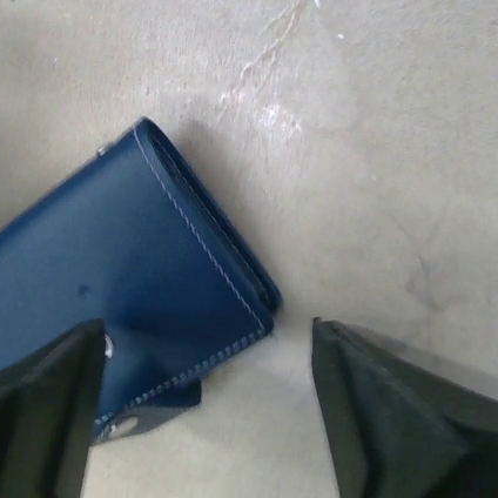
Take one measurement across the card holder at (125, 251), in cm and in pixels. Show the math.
True size ≈ 8.1 cm
Opposite edges: (25, 211), (182, 409)
Apparent size = √((182 - 25)² + (409 - 211)²) = 253 px
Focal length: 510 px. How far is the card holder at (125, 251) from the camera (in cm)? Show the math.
Distance = focal length · true size / apparent size = 510 · 8.1 / 253 = 16.3 cm
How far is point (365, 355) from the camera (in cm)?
10.9
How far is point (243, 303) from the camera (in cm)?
14.8
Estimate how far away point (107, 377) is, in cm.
15.6
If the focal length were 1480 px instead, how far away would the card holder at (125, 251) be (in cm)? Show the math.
Distance = focal length · true size / apparent size = 1480 · 8.1 / 253 = 47.4 cm
